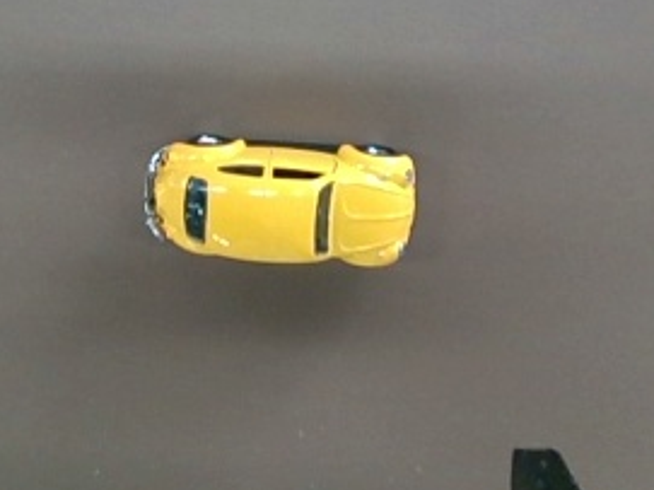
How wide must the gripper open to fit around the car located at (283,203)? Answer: 0.047 m
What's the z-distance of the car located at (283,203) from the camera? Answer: 0.360 m
